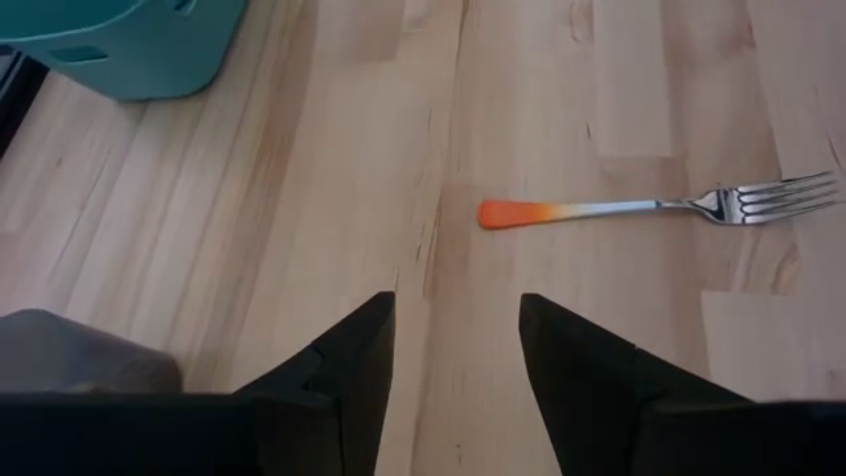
TCP to the fork along tool axis:
11.9cm.
the fork sideways correction:
16.4cm right.
